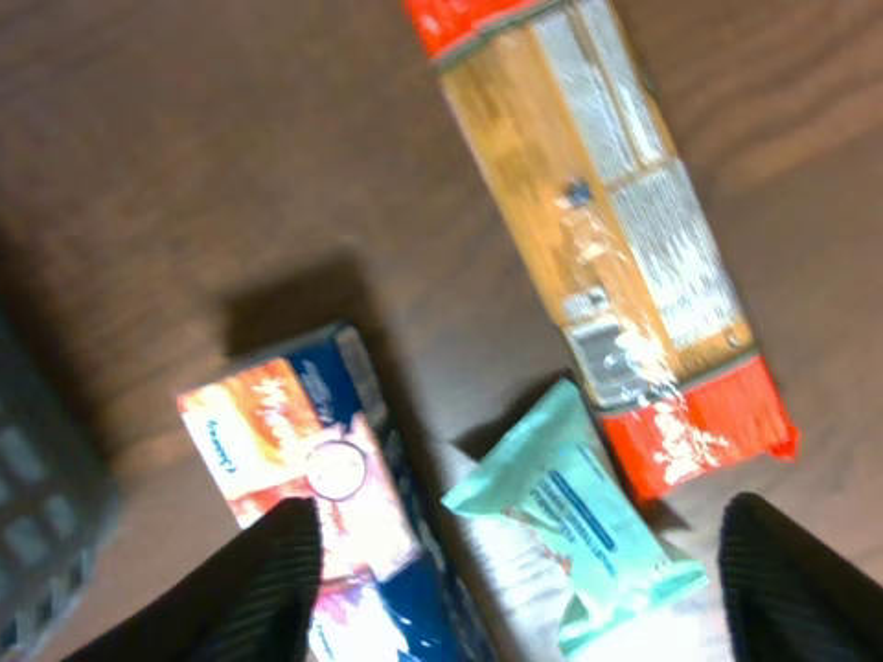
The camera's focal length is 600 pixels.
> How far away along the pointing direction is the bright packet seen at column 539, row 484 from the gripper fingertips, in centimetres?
15.9 cm
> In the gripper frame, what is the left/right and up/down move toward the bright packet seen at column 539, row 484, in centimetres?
right by 0.6 cm / down by 11.7 cm
